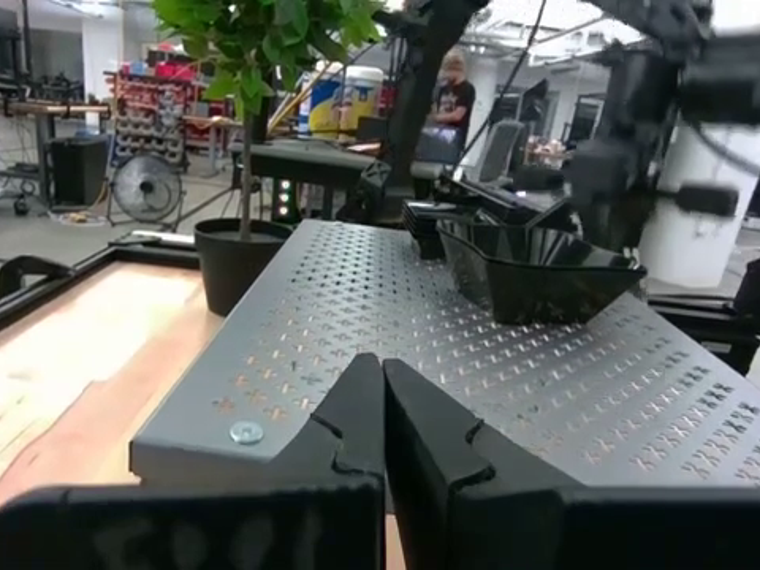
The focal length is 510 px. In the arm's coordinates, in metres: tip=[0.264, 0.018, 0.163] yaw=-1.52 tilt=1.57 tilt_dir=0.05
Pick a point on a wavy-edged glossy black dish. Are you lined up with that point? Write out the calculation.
Wavy-edged glossy black dish: pixel (537, 276)
Where the gripper would land if lowered straight down: (364, 515)
Gap right in the picture ~ 0.087 m
Gap up in the picture ~ 0.140 m
Picture right, in the arm's axes = (cos(yaw), sin(yaw)) = (cos(-1.52), sin(-1.52)) = (0.051, -0.999)
Picture up, in the arm's axes = (-sin(yaw), cos(yaw)) = (0.999, 0.051)
Move = gap right * picture right + gap up * picture up = 0.087 * (0.051, -0.999) + 0.140 * (0.999, 0.051) = (0.144, -0.080) m
Target = tip + move = (0.264, 0.018) + (0.144, -0.080) = (0.408, -0.062) m
Distance to move = sqrt(0.144**2 + (-0.080)**2) = 0.165 m
Lined up (within 0.02 m)? 0.165 >= 0.02, so no
